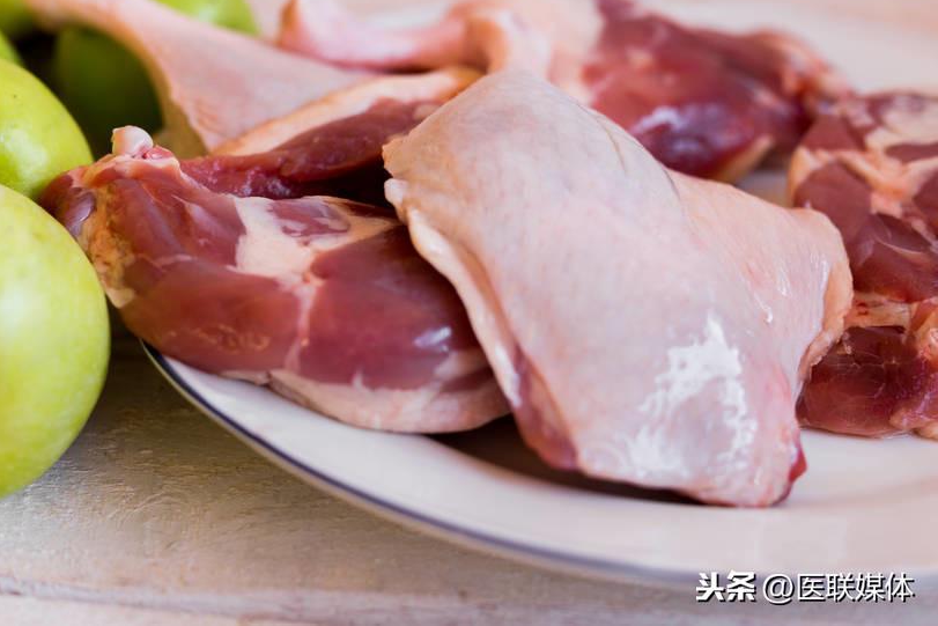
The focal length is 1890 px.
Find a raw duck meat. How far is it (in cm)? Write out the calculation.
Location: (614, 66)
Opposite edges: (287, 5), (846, 95)
Apparent span = sqrt((846 - 287)**2 + (95 - 5)**2) = 566 px
Real span ~ 16.2 cm
Distance from the camera = focal length * real span / apparent span = 1890 * 16.2 / 566 = 54.1 cm
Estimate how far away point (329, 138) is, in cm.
47.6
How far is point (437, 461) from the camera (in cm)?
39.8
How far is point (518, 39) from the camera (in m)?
0.525
